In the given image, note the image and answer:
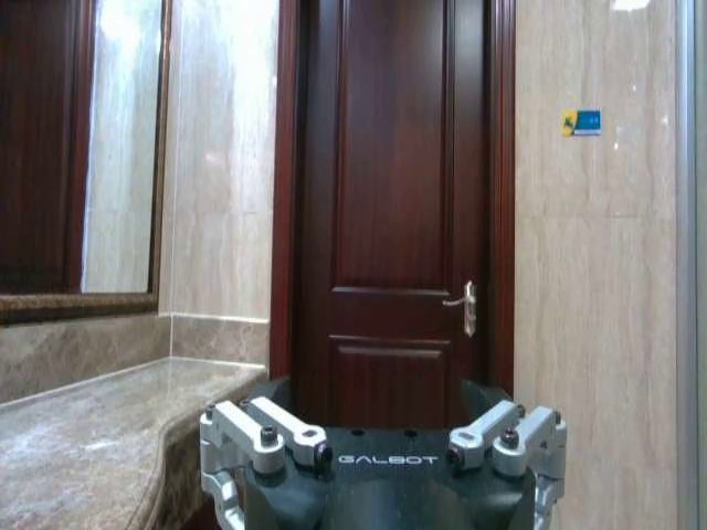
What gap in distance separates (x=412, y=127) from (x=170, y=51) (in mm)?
902

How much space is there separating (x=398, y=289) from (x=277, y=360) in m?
0.459

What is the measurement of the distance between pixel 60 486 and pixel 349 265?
94.9 centimetres

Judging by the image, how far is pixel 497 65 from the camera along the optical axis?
1.209 meters

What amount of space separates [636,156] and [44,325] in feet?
5.526

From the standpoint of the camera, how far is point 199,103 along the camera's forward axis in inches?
51.62

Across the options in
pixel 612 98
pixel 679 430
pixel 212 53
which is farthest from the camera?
pixel 212 53

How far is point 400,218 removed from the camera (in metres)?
1.313

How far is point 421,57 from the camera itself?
52.57 inches

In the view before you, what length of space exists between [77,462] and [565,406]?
122.1 cm

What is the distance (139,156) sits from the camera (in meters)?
1.287

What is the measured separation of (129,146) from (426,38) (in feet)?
3.688

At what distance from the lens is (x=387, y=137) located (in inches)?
52.51

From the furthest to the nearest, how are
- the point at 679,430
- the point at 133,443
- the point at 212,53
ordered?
the point at 212,53 → the point at 679,430 → the point at 133,443

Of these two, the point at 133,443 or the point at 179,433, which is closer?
the point at 133,443

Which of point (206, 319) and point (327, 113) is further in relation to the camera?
point (327, 113)

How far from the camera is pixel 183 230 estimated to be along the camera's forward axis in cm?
128.1

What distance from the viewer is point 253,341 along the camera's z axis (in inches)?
47.94

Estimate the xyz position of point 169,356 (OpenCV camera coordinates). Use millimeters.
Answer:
(-663, 233, 1236)

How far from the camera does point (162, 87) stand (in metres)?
1.203

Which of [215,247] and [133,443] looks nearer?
[133,443]

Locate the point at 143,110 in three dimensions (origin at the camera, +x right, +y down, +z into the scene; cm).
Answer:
(-76.9, -41.1, 125.8)

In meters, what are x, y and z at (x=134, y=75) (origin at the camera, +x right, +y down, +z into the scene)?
(-0.775, -0.488, 1.218)
